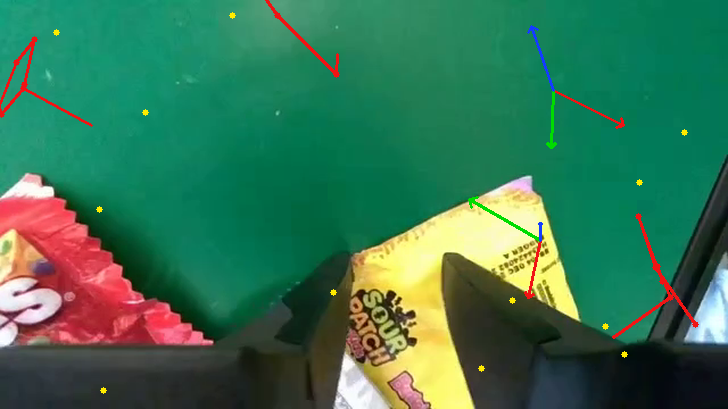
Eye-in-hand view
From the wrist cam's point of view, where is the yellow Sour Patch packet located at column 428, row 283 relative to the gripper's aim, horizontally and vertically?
0.8 cm right and 0.3 cm down.
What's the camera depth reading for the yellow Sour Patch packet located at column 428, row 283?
I'd say 11.0 cm.
